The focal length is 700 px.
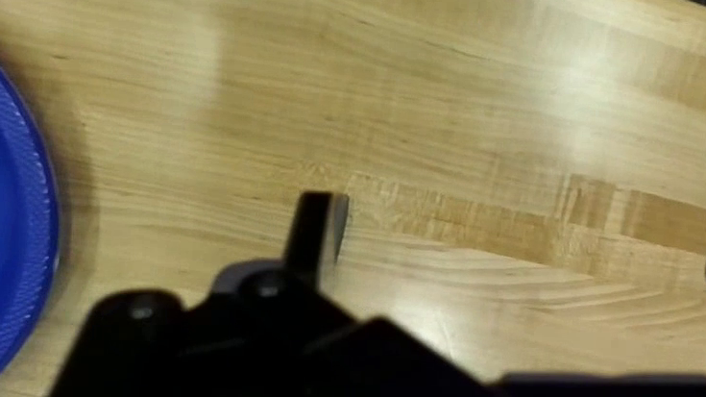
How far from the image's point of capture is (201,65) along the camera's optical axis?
12.97 inches

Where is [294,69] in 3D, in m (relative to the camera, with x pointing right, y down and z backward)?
(-0.028, -0.062, -0.335)

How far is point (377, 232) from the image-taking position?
0.362 meters

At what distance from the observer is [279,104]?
13.32 inches

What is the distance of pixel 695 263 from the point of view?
1.282ft

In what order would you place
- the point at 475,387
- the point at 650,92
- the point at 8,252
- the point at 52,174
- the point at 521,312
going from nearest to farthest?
the point at 475,387 → the point at 52,174 → the point at 8,252 → the point at 650,92 → the point at 521,312

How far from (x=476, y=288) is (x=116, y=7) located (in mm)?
226

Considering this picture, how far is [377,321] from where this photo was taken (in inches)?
3.95

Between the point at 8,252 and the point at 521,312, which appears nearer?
the point at 8,252

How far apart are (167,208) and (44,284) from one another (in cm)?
6.1

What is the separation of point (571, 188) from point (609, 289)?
2.55 inches

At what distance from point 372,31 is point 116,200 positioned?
0.145 meters

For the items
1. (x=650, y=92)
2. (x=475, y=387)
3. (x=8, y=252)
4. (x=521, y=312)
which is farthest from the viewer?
(x=521, y=312)

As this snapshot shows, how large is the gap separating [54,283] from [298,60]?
15.7 cm

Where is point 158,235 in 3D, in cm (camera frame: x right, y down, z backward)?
(-9.3, 1.8, -34.8)

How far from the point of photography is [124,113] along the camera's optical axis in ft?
1.086

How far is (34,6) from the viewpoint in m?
0.314

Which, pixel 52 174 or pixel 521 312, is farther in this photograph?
pixel 521 312

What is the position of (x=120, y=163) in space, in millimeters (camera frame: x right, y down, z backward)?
(-108, -17, -337)

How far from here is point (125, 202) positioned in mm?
342

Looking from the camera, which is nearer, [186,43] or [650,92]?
[186,43]

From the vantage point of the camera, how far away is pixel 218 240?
353 millimetres

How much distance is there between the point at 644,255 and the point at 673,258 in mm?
18
